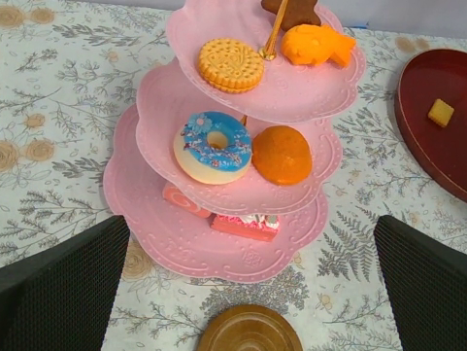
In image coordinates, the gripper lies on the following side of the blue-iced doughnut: right.
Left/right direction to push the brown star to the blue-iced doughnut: left.
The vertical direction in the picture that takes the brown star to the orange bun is down.
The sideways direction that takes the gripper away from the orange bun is left.
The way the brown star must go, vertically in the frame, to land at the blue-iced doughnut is down.
